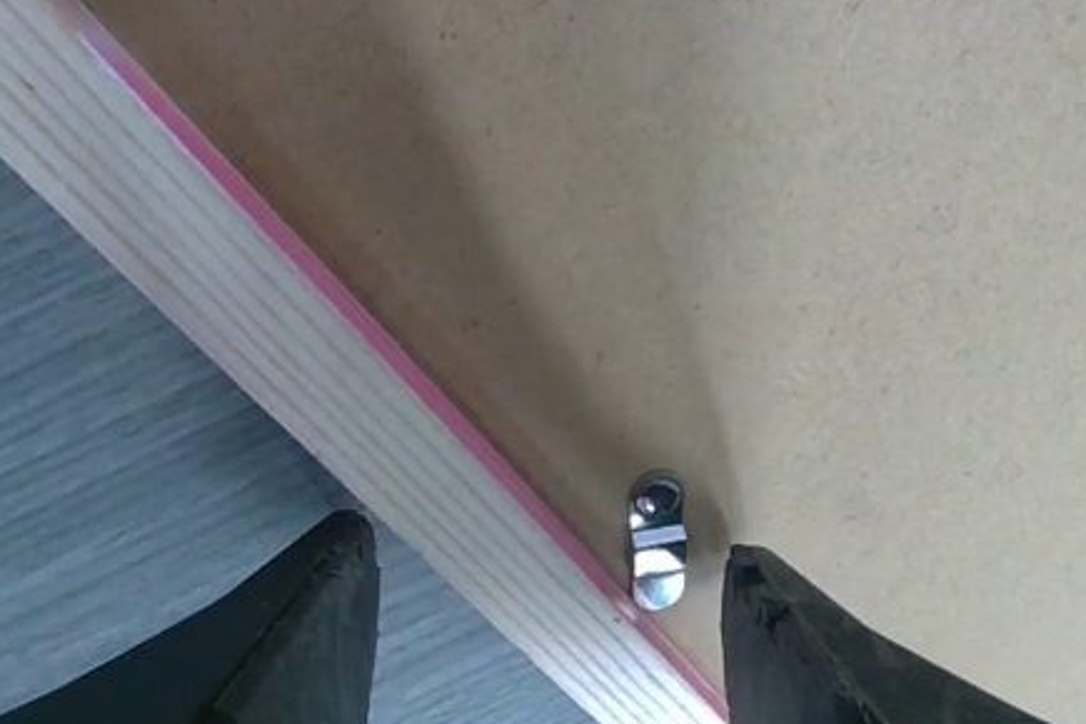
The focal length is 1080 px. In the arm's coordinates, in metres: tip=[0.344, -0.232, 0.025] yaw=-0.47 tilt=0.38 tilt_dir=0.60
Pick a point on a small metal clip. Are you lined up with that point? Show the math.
Small metal clip: pixel (652, 498)
Spot straight below the gripper: (541, 515)
Offset right in the picture ≈ 0.017 m
Offset up in the picture ≈ 0.001 m
Picture right, in the arm's axes = (cos(yaw), sin(yaw)) = (cos(-0.47), sin(-0.47)) = (0.892, -0.453)
Picture up, in the arm's axes = (-sin(yaw), cos(yaw)) = (0.453, 0.892)
Move = offset right × picture right + offset up × picture up = 0.017 × (0.892, -0.453) + 0.001 × (0.453, 0.892) = (0.016, -0.007) m
Goal = tip + move = (0.344, -0.232) + (0.016, -0.007) = (0.360, -0.239) m
Distance to move = √(0.016² + (-0.007)²) = 0.017 m
Lined up (within 0.02 m)? 0.017 < 0.02, so yes
